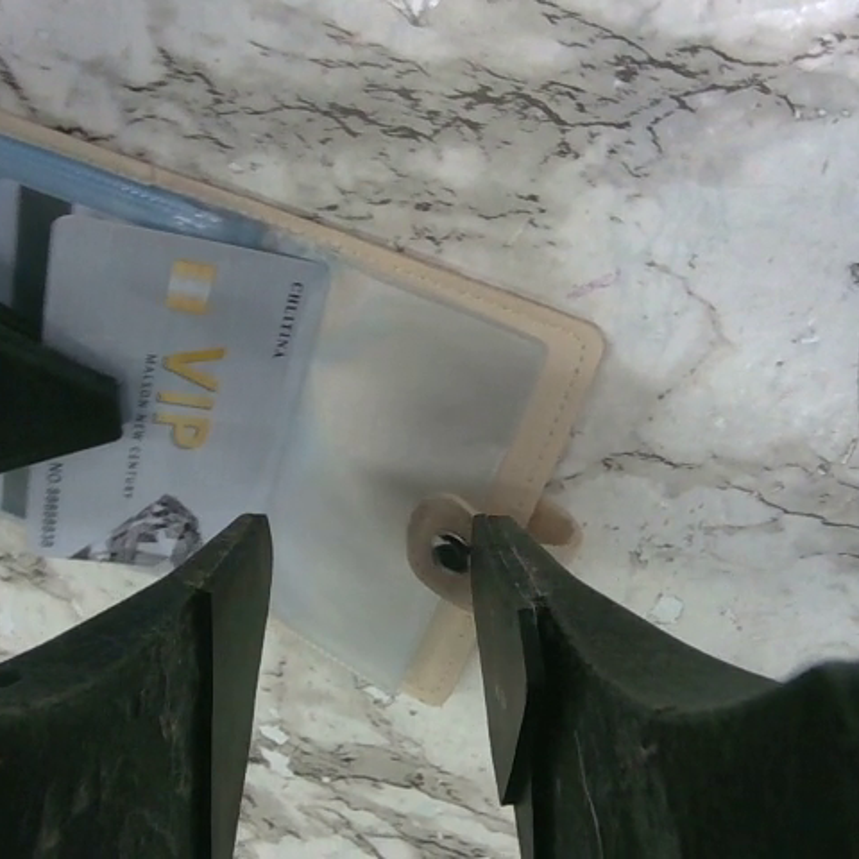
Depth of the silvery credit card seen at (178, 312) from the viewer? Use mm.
167mm, roughly.
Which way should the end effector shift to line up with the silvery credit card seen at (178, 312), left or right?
Left for the silvery credit card seen at (178, 312).
